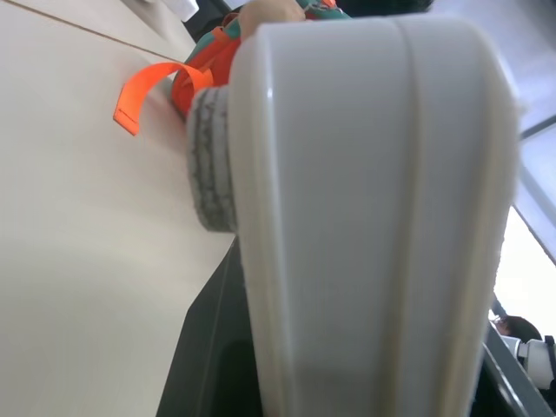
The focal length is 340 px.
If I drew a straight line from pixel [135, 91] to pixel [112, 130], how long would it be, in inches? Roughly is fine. 2 in
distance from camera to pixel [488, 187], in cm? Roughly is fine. 5 cm
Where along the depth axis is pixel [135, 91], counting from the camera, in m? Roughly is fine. 0.28 m
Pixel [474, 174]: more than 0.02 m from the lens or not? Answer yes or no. yes
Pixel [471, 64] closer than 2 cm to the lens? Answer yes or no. no
